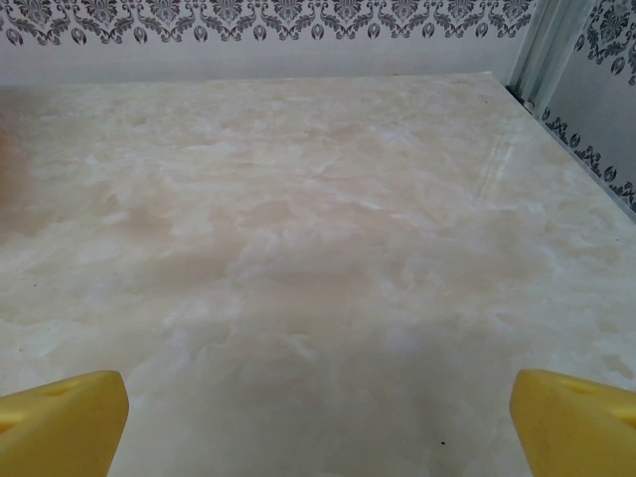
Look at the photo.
How far from the spot at pixel 447,393 is the marble-patterned tabletop @ 298,248 (inches)? Number only.
Answer: 4.7
depth of the marble-patterned tabletop @ 298,248
Measure in inches. Number only.
Answer: 9.8
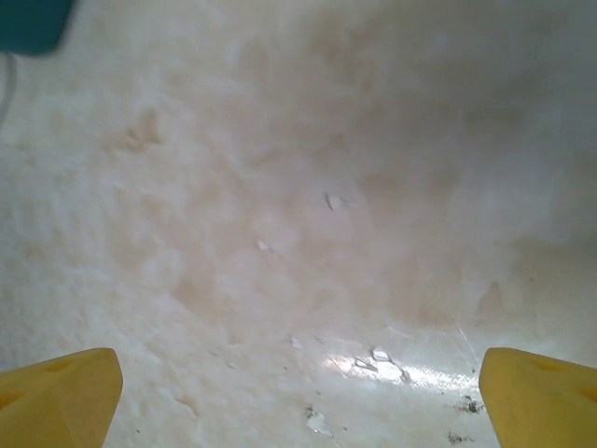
How far from the spot at pixel 381,427 is the marble-patterned table @ 308,187 (inches)? Number only.
Answer: 4.6
depth of the marble-patterned table @ 308,187
Measure in inches. Number only.
Answer: 7.1
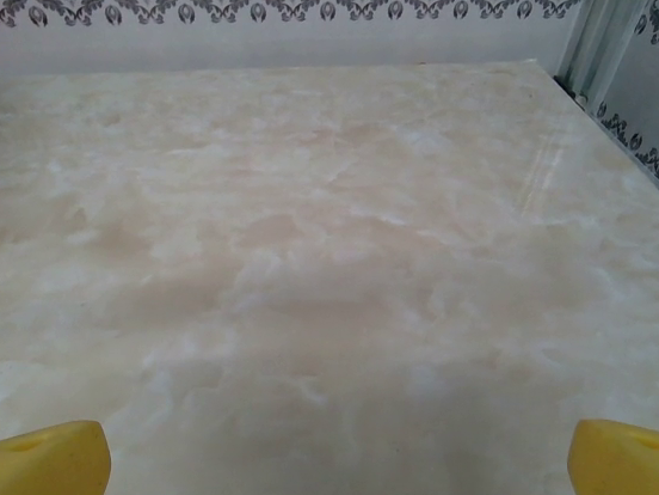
How far from the spot at pixel 645,293 is the corner post @ 607,29 (inches)? Number only.
Answer: 11.5
depth of the corner post @ 607,29
Measure in inches. Number only.
Answer: 16.4
